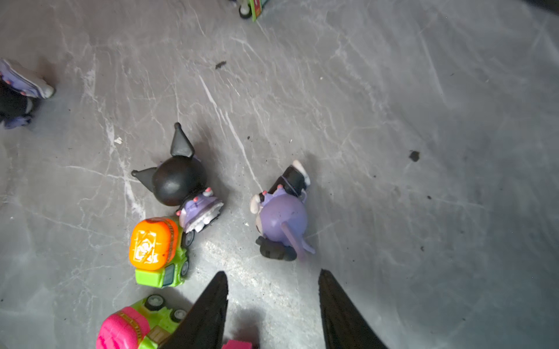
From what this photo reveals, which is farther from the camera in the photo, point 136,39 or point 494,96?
point 136,39

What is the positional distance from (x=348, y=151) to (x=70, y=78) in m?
0.27

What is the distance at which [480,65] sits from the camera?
0.14 meters

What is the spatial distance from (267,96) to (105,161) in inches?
6.10

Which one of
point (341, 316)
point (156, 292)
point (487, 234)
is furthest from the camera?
point (156, 292)

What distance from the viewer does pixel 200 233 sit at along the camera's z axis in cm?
15.7

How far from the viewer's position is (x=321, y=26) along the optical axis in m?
0.16

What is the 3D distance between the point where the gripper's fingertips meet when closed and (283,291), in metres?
0.06

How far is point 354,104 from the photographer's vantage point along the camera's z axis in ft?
0.49

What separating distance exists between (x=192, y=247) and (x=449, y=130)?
0.21 metres

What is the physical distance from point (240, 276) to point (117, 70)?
0.675ft

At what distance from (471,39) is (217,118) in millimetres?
199

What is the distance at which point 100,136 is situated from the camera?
179 mm

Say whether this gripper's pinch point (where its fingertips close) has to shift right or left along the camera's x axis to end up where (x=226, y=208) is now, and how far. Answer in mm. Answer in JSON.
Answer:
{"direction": "left", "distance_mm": 36}

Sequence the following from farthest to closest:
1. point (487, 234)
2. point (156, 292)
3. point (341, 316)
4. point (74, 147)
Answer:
point (74, 147) > point (156, 292) > point (487, 234) > point (341, 316)

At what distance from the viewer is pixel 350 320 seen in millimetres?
64

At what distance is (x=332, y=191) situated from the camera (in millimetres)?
146

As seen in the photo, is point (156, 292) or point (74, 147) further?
point (74, 147)

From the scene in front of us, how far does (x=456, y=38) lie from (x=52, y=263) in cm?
37.2

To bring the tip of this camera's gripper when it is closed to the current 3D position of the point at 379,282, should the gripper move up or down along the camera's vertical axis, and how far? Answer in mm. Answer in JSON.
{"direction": "down", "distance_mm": 24}

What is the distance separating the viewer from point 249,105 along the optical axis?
0.530ft

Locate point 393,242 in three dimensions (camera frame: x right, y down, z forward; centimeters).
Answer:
(8.4, 4.8, 13.7)

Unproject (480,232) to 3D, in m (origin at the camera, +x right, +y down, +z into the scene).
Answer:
(0.138, 0.040, 0.130)

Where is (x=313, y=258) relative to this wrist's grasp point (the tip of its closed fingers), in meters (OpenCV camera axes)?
(0.031, 0.011, 0.049)

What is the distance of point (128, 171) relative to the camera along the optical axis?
0.563 ft

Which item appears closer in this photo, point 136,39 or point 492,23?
point 492,23

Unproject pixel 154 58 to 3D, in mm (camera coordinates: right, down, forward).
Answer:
(-108, -95, 179)
